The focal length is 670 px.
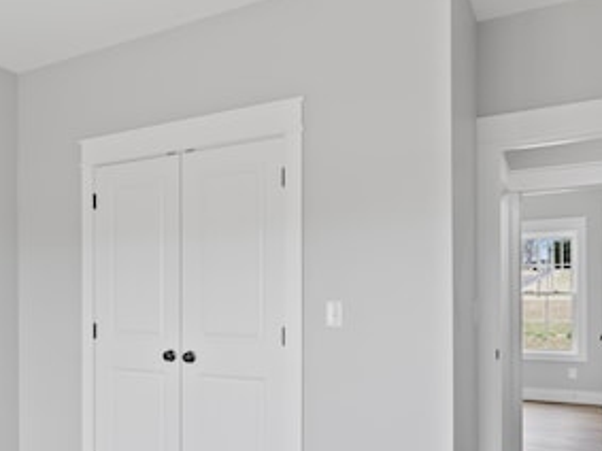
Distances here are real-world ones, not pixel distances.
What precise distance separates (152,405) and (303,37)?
2.10 meters

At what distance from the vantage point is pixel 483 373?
3869 mm

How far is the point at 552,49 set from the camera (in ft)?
12.8

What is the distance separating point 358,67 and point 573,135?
3.96 ft

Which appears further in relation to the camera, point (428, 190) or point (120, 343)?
point (120, 343)

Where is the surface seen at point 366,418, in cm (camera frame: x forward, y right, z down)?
(314, 29, 89)

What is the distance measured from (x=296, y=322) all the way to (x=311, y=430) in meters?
0.53

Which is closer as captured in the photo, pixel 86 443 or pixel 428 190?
pixel 428 190

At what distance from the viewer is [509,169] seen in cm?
524

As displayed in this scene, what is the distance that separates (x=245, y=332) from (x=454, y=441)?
1099 mm

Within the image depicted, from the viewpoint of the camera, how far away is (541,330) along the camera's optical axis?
30.4 ft

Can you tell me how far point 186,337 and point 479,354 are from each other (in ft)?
5.18

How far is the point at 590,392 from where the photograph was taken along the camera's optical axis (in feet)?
28.6

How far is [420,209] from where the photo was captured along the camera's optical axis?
124 inches

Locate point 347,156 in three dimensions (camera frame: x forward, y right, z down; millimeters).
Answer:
(3313, 193, -310)

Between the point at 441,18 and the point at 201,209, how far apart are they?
142 centimetres

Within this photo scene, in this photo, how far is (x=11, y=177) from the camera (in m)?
4.12

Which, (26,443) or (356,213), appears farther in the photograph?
(26,443)

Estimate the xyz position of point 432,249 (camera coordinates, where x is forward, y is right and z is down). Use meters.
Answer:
(3.11, 0.55, 0.12)

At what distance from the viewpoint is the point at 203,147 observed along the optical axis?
11.9 ft

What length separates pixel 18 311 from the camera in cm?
405
